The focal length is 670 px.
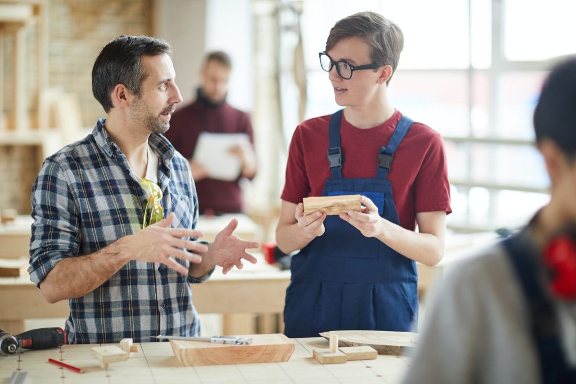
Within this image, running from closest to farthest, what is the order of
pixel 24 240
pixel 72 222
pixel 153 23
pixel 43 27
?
pixel 72 222
pixel 24 240
pixel 43 27
pixel 153 23

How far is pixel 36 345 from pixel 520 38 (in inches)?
175

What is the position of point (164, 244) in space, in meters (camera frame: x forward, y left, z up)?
(2.06, 0.38, -0.16)

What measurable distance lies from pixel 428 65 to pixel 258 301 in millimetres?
3365

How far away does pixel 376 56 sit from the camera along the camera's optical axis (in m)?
2.42

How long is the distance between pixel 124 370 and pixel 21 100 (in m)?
5.67

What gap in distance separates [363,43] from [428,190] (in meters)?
0.58

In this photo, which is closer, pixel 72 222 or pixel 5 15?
pixel 72 222

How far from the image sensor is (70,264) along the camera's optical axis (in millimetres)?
2170

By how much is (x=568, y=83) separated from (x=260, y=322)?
12.8ft

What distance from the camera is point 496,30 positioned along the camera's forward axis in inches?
213

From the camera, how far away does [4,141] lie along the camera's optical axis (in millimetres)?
6707

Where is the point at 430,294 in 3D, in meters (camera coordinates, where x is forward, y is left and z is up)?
(3.81, -0.81, -0.58)

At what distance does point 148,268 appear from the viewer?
2.38 metres

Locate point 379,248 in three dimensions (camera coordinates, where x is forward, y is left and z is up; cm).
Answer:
(245, -33, -20)

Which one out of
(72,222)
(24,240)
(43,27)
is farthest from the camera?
(43,27)

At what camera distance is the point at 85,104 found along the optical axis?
26.7 feet

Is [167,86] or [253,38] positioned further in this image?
[253,38]

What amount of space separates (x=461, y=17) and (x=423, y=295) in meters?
2.35

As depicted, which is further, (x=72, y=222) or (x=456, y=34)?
(x=456, y=34)

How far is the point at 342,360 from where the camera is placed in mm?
2047

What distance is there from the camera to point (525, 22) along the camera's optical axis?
17.2 ft

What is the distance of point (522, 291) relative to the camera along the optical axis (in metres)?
1.08
